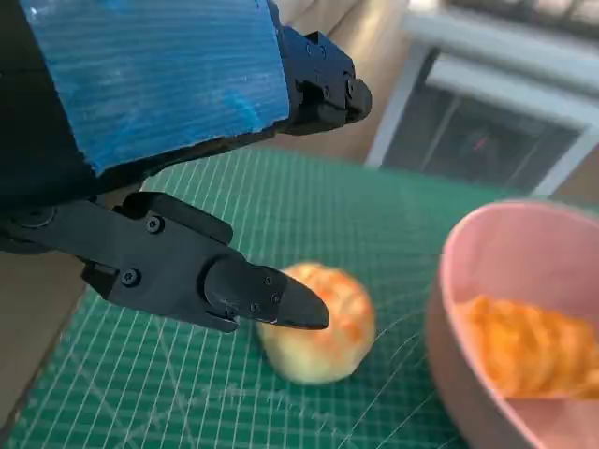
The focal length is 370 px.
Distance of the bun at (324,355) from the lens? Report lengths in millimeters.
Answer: I'd say 201 millimeters.
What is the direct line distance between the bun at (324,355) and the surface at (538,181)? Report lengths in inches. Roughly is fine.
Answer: Close to 47 inches.
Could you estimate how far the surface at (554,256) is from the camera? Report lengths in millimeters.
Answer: I'd estimate 264 millimeters.
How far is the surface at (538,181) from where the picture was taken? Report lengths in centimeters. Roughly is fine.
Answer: Roughly 113 centimeters.
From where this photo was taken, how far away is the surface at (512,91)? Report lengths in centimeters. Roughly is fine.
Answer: The depth is 78 centimeters.
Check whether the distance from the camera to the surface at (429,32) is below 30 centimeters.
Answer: No.
